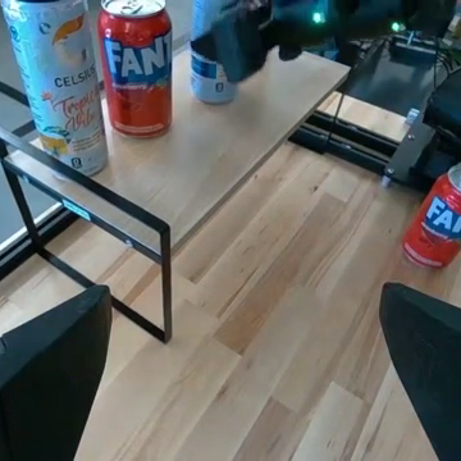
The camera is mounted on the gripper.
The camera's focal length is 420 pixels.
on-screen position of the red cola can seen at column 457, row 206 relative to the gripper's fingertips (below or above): above
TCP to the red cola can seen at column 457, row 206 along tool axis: 34 centimetres
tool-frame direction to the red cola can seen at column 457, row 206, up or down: down
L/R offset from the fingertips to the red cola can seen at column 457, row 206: 26 centimetres to the right
